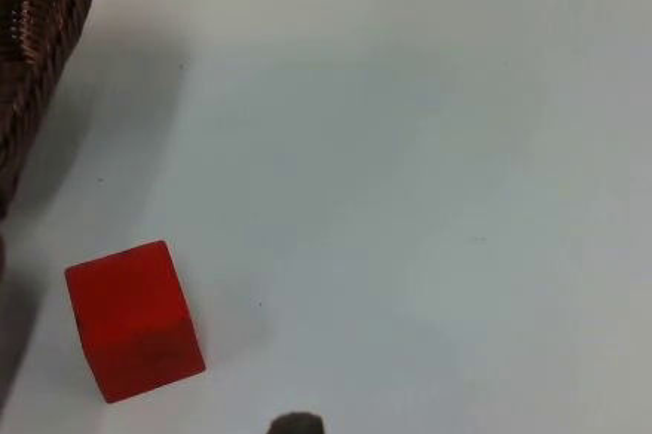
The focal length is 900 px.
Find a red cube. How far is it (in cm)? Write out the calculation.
Location: (134, 320)
Edges: (111, 255), (156, 389)
Size in the image = sqrt((156 - 111)^2 + (389 - 255)^2) = 141 px
Real size: about 6.7 cm
Distance = focal length * real size / size in the image = 900 * 6.7 / 141 = 42.8 cm
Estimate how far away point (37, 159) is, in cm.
53.5
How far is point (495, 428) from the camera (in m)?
0.415
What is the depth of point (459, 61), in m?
0.584
